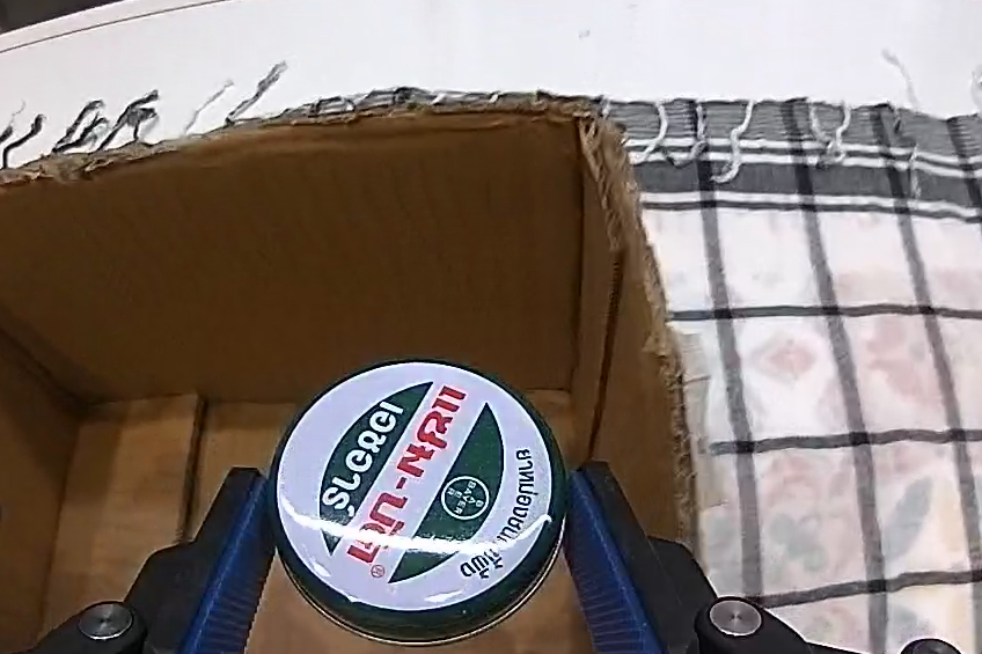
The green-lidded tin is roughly five centimetres across.
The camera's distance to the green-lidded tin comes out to eleven centimetres.
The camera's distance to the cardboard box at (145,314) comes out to twenty-three centimetres.
